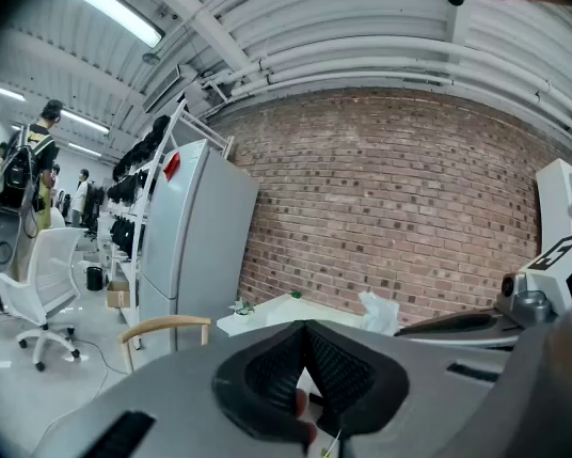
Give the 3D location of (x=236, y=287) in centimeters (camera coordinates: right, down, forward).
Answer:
(-39.3, 45.2, 119.2)

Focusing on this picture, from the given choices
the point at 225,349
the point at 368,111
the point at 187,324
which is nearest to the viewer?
the point at 225,349

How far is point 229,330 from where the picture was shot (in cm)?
51.2

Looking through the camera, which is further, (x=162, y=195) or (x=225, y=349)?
(x=162, y=195)

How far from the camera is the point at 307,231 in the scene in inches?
43.37

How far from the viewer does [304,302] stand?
2.961 feet

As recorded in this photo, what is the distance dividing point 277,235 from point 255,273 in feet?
1.167

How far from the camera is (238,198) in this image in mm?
1099

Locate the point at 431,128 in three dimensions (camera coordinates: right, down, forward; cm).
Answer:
(101.8, -75.6, 80.1)

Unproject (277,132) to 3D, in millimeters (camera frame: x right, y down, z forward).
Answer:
(-86, -894, 1402)

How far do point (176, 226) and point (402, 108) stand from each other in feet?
5.624

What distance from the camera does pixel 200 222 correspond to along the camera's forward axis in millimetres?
858

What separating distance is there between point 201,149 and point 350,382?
100.3 centimetres

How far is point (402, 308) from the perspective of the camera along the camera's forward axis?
743 mm

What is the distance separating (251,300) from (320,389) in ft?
4.189

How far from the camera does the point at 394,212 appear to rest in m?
0.865

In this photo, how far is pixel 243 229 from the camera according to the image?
1197 mm

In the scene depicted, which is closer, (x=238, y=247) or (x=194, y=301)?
(x=194, y=301)

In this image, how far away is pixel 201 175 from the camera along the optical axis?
32.10 inches

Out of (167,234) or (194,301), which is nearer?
(167,234)

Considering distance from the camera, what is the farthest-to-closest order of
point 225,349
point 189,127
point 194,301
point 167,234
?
point 189,127 → point 194,301 → point 167,234 → point 225,349

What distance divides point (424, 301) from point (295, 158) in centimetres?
135.7

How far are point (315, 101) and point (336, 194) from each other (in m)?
0.981
